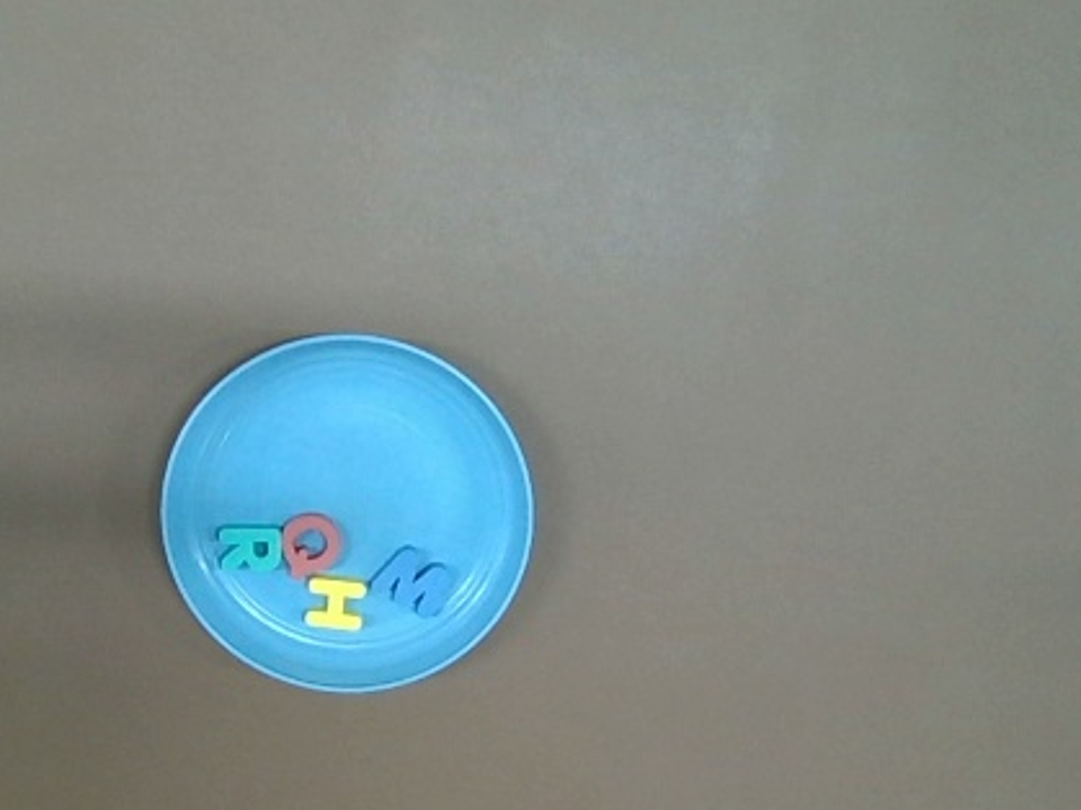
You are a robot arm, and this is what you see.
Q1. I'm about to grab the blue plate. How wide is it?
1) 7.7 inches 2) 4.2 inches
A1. 1

